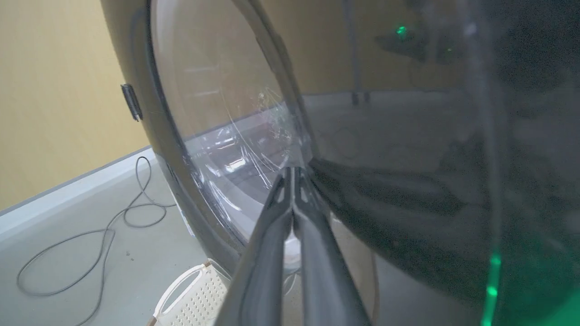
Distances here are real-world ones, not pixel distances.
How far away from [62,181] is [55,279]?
0.394 meters

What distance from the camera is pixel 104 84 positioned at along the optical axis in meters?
0.820

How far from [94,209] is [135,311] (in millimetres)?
494

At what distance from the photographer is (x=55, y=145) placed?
2.484 ft

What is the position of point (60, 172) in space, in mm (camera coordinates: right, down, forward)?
(-851, 36, 796)

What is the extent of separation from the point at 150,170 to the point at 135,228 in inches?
13.86

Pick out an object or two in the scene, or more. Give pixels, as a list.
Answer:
- washing machine door (159, 117)

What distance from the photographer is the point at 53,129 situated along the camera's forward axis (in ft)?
2.424

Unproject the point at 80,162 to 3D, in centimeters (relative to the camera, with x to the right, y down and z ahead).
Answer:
(-81.0, -0.3, 84.2)

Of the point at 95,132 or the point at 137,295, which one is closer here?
the point at 137,295

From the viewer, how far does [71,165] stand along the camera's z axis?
0.819m

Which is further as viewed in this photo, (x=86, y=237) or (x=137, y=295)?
(x=86, y=237)

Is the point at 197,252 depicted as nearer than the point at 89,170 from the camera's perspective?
Yes

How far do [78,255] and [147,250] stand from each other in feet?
0.707

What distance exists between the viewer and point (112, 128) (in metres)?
0.894

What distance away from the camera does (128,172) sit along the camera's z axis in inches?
39.37

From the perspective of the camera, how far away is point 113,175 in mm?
964

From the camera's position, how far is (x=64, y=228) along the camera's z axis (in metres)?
0.741
